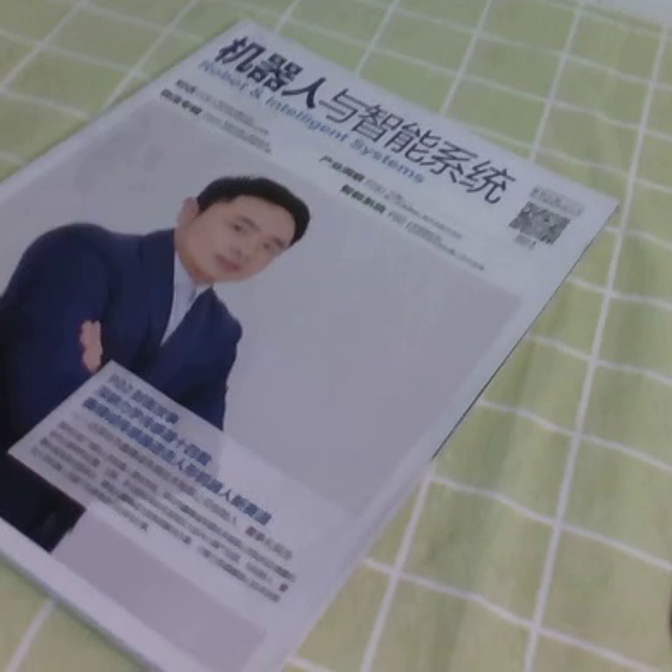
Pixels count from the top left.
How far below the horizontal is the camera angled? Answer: 50 degrees
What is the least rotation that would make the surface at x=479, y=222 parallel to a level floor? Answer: 1 degree
